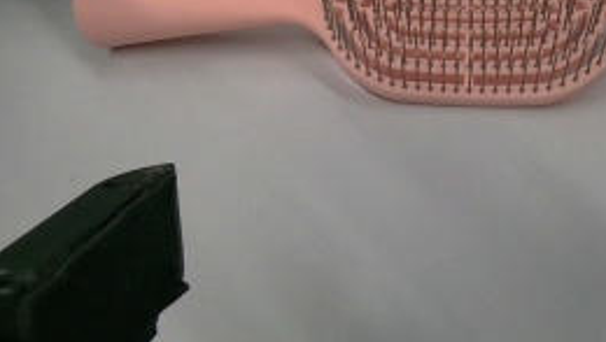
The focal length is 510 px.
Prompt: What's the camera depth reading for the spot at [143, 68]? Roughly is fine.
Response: 233 millimetres from the camera.

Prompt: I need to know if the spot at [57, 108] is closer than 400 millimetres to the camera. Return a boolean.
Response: True

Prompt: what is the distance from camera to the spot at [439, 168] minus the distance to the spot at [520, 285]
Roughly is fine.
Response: About 28 millimetres further away.

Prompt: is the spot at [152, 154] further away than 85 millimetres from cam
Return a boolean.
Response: True

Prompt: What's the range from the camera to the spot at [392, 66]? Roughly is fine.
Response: I'd estimate 188 millimetres.

